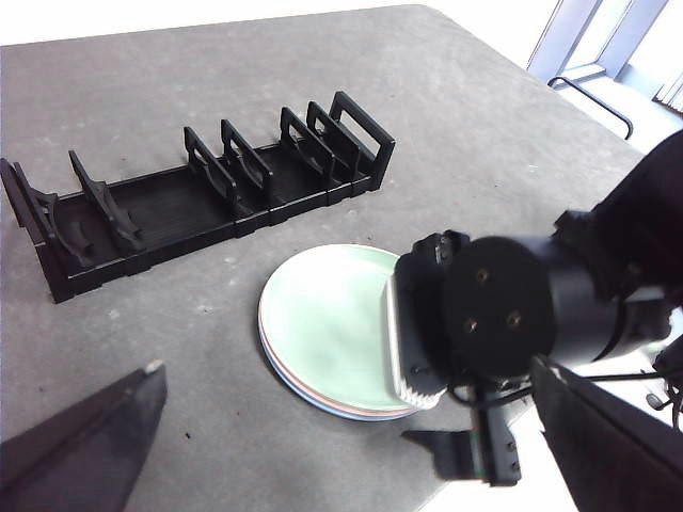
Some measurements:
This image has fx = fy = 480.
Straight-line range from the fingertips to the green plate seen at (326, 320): 0.374m.
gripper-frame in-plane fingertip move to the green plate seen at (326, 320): 0.025m to the left, then 0.164m down.
